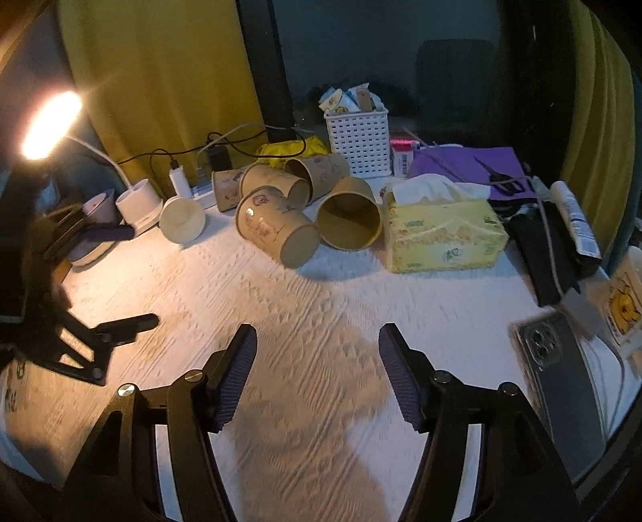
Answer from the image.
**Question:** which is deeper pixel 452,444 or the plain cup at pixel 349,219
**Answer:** The plain cup at pixel 349,219.

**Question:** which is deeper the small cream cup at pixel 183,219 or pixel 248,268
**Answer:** The small cream cup at pixel 183,219.

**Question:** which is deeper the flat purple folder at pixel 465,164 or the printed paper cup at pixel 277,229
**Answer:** The flat purple folder.

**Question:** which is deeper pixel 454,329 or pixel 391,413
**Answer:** Pixel 454,329.

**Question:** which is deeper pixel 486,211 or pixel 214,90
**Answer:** Pixel 214,90.

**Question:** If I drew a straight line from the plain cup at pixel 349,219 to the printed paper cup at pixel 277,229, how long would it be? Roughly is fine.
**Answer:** 4 inches.

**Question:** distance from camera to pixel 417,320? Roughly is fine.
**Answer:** 8 inches.

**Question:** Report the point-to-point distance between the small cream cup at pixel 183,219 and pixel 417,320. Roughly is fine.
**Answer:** 13 inches.

